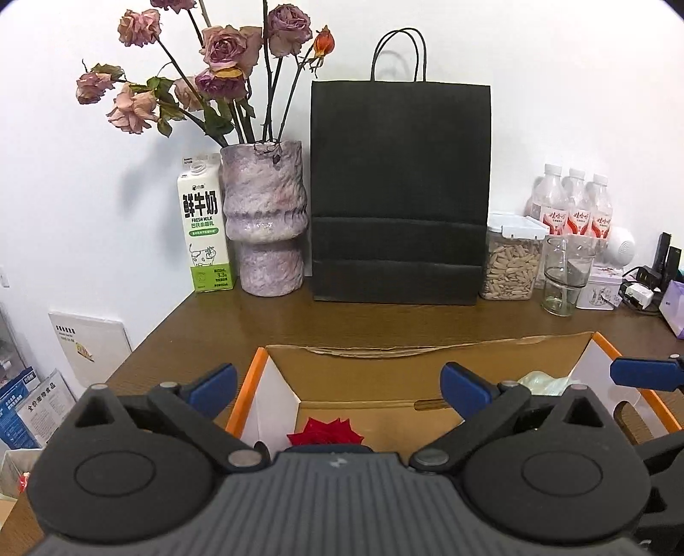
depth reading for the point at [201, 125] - 39 centimeters
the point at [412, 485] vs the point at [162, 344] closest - The point at [412, 485]
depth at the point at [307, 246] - 53 centimeters
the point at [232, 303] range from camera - 49 centimeters
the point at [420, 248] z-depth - 45 centimeters
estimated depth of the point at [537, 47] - 37 centimeters
